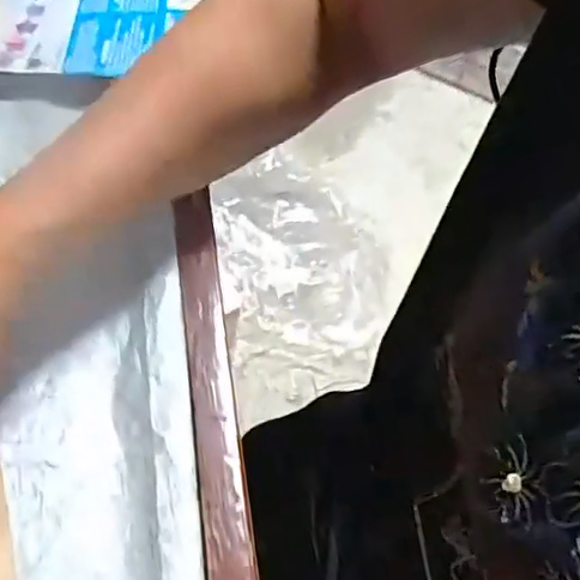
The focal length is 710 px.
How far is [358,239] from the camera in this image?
50.98 inches

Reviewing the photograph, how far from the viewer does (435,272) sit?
351mm

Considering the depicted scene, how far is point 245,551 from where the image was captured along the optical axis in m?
0.294

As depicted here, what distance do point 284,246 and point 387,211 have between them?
0.946 feet

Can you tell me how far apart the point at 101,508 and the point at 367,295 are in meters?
0.977

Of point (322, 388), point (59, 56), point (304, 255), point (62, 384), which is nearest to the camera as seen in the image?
point (62, 384)

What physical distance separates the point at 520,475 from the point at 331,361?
94.0 cm

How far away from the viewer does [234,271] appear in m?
1.197

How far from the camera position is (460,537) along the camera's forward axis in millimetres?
297

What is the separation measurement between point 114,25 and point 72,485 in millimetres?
279

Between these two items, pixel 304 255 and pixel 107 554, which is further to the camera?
pixel 304 255

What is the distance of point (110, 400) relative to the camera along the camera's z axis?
1.089ft

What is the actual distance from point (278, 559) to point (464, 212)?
204mm

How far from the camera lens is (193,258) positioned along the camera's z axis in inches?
14.32

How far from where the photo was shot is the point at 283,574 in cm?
37.6

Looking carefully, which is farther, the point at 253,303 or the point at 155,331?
the point at 253,303

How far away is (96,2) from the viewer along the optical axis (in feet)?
1.476

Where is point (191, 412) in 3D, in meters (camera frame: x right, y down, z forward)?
(-0.045, 0.056, 0.319)

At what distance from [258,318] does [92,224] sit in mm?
875

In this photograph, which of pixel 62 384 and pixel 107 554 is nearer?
pixel 107 554

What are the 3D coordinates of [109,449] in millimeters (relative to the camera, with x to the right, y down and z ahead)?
(-82, 72, 316)

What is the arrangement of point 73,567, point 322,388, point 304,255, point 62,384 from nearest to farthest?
point 73,567 < point 62,384 < point 322,388 < point 304,255

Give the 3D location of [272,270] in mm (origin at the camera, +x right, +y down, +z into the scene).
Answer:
(-30, -33, 1226)
